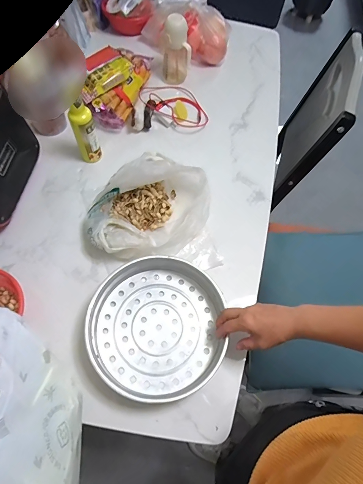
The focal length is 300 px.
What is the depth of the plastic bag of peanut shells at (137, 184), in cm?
68.4
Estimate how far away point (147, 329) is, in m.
0.54
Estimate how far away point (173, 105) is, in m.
0.86
